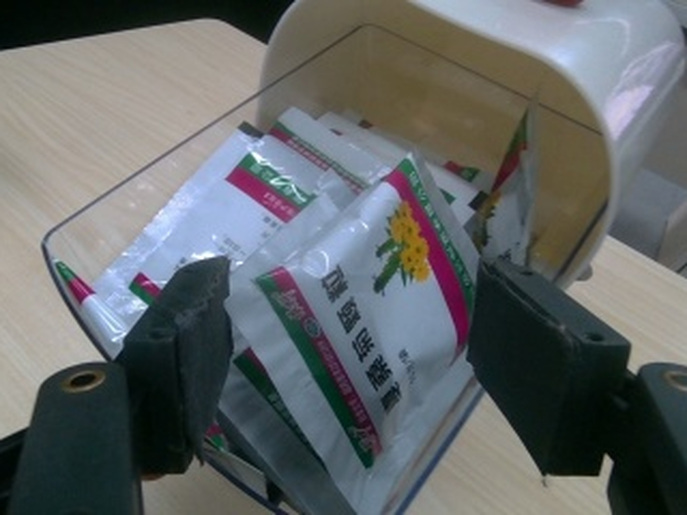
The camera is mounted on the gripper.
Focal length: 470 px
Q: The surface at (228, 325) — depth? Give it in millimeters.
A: approximately 86 millimeters
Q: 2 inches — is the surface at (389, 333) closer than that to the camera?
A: nope
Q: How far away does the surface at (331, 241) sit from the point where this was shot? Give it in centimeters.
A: approximately 11.1 centimeters
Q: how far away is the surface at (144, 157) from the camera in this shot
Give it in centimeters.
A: approximately 37.9 centimeters
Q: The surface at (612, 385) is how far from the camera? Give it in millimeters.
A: approximately 73 millimeters
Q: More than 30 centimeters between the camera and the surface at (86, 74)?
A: yep
